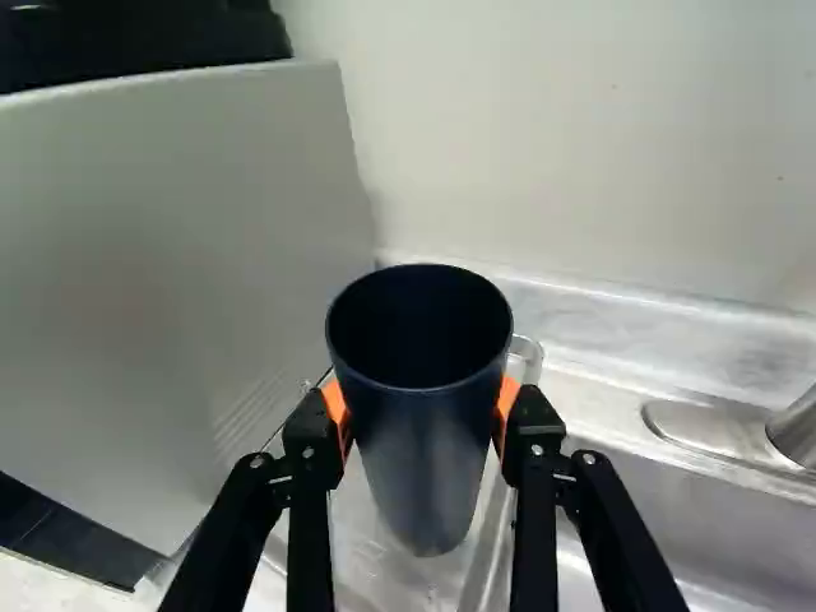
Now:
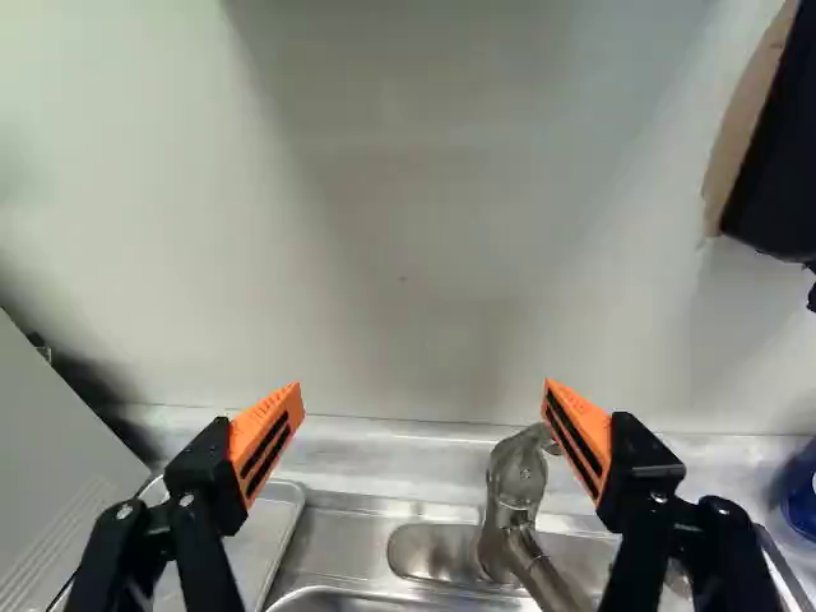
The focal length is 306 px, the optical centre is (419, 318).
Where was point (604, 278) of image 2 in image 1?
out of view
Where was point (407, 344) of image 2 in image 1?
[757, 174]
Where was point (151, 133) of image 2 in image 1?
out of view
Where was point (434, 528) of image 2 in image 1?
[700, 408]
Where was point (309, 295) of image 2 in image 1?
[663, 91]
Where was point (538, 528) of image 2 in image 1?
out of view
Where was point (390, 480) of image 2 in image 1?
[631, 358]
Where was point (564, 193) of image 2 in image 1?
out of view
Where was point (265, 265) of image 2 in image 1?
[629, 46]
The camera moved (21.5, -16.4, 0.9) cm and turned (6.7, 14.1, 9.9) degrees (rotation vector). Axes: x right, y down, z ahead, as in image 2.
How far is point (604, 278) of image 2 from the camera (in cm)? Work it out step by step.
Same point in image 1: out of view, so can't triangulate
Depth ≈ 26.1 cm
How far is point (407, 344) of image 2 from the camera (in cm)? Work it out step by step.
Same point in image 1: (757, 174)
Lens distortion: too large to triangulate
Depth ≈ 32.7 cm
